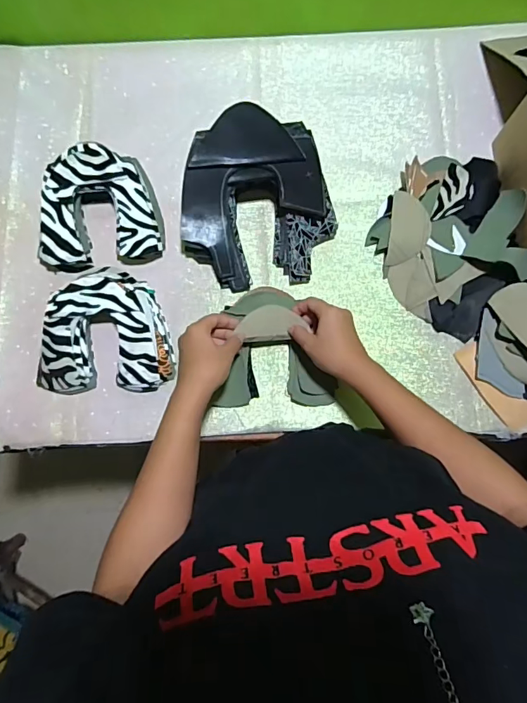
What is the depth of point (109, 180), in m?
0.587
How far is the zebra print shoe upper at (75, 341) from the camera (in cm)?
59.6
